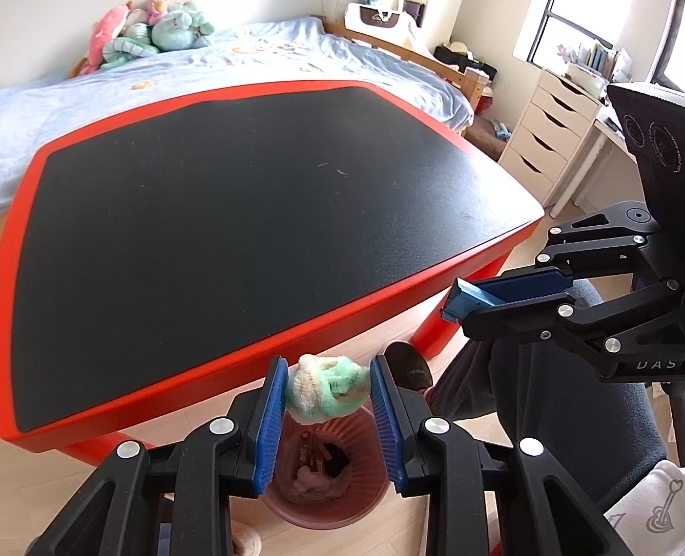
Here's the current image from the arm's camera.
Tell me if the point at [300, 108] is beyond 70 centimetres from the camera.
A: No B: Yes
A
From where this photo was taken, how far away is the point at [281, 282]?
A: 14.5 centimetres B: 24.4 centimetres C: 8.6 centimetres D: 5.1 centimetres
B
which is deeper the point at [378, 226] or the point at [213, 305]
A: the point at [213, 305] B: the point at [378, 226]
B
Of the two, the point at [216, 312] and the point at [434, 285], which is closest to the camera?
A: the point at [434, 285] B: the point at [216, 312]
B
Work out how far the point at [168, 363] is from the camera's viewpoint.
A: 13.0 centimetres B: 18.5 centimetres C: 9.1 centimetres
B
